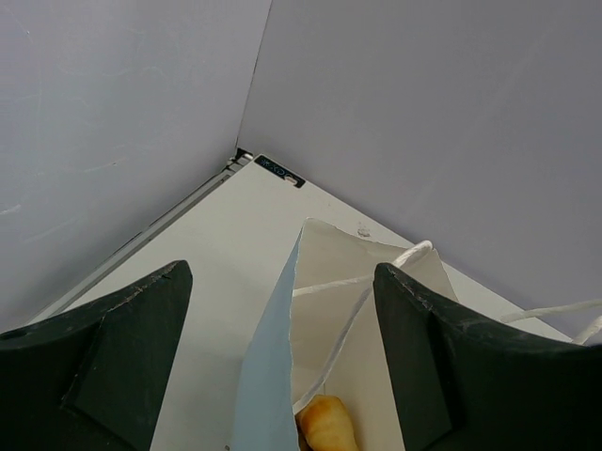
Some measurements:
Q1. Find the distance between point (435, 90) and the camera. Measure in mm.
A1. 568

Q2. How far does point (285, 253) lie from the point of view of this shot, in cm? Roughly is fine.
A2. 61

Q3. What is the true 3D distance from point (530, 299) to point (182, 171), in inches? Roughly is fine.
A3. 27

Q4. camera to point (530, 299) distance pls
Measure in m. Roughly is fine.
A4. 0.71

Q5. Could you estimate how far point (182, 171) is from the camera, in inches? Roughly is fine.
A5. 24

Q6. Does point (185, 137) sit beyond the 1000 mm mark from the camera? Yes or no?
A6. no

